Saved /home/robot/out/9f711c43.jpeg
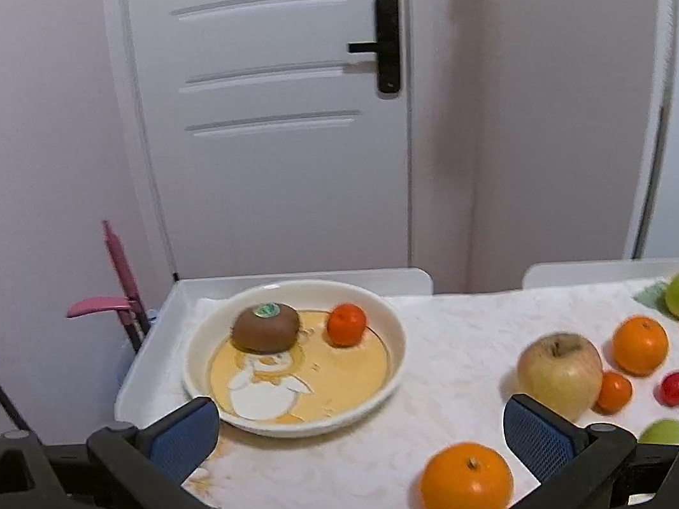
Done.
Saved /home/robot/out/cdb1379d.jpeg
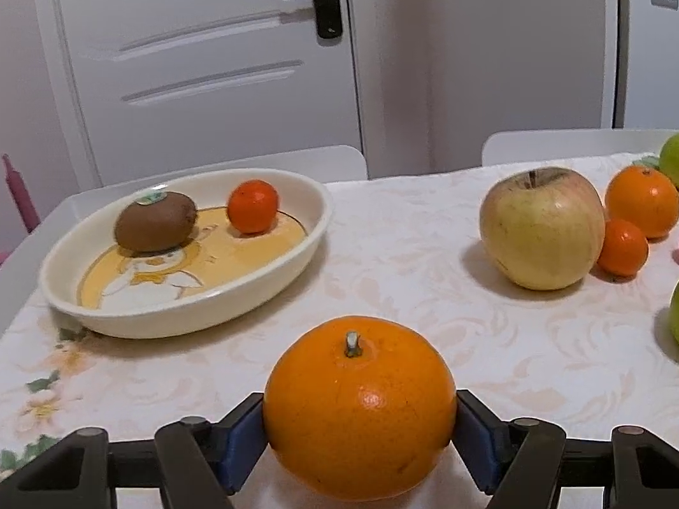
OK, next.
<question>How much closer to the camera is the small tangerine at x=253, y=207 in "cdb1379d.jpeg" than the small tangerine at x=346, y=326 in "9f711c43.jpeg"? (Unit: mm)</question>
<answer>110</answer>
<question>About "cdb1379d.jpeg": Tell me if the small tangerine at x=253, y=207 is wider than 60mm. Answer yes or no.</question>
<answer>No</answer>
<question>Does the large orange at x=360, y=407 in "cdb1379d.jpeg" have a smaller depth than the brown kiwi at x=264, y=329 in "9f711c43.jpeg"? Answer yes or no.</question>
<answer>Yes</answer>
